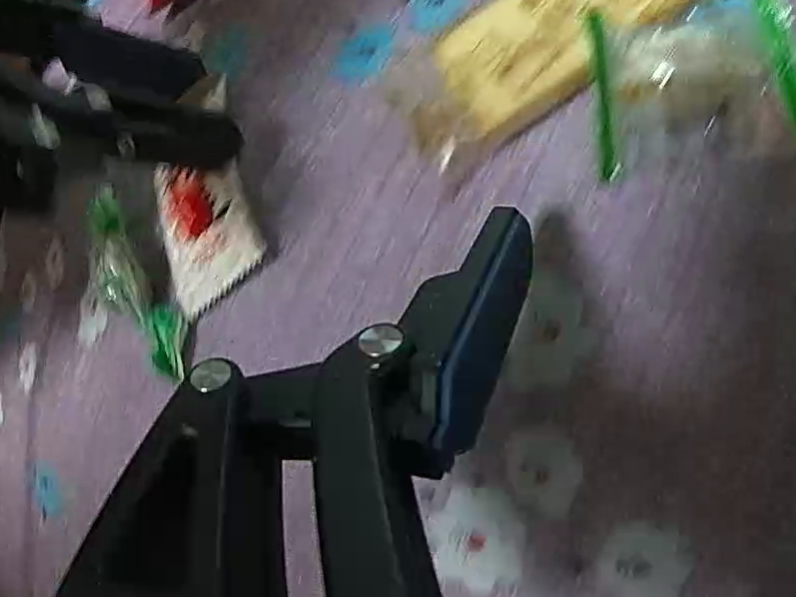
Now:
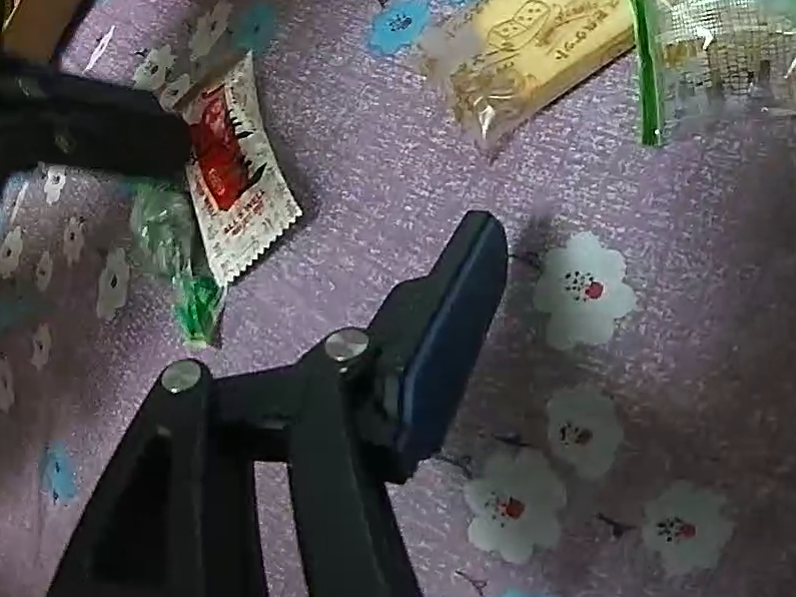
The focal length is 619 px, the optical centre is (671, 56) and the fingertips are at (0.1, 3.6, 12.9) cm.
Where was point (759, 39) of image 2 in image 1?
[718, 79]
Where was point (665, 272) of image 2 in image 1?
[623, 313]
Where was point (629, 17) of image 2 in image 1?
[587, 52]
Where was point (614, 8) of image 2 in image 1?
[573, 42]
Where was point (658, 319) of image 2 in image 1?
[617, 359]
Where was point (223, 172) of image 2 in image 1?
[193, 202]
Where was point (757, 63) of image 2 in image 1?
[716, 102]
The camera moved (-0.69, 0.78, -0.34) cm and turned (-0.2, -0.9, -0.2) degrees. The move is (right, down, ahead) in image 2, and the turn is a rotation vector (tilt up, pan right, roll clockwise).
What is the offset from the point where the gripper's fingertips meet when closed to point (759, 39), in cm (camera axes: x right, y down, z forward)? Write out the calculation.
Match in image 1: (718, 79)
Lens distortion: small
With the camera's turn undone = (718, 79) rotated by (0.2, 0.9, 0.2) degrees = (728, 77)
Disparity in y = 77 - 39 = 38 px
Pixels from centre = 77 - 56 = 21 px
Depth = (focal length * move down - pixels from centre * move ahead) / disparity = (619 * 0.78 - 21 * (-0.34)) / 38 = (482.82 - (-7.14)) / 38 = 489.96 / 38 = 12.9 cm
Right of the camera = (x - centre x) * depth / focal length = (759 - 671) * 12.9 / 619 = 1.8 cm
Down from the camera = (y - centre y) * depth / focal length = (39 - 56) * 12.9 / 619 = -0.4 cm
Offset = (right, down, depth) - fingertips = (1.8, -0.4, 12.9) - (0.1, 3.6, 12.9) = (1.7, -4.0, 0.0) cm
Between the fingers? no
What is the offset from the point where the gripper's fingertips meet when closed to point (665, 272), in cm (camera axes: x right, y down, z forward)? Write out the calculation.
Match in image 1: (623, 313)
Lens distortion: too large to triangulate
Depth ~ 12.3 cm
Right of the camera ~ -0.1 cm
Down from the camera ~ 4.5 cm
Offset = (right, down, depth) - fingertips = (-0.1, 4.5, 12.3) - (0.1, 3.6, 12.9) = (-0.2, 0.9, -0.6) cm
Between the fingers? yes
